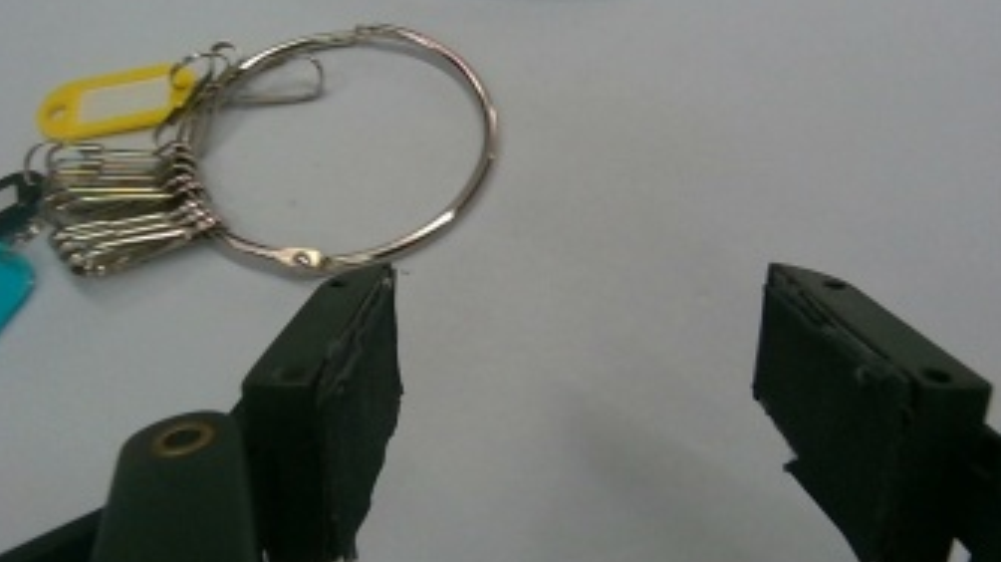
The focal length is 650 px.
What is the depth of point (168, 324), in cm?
16.1
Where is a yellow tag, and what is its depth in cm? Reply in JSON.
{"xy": [124, 100], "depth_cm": 19.4}
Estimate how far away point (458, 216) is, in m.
0.17
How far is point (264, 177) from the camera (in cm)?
18.2
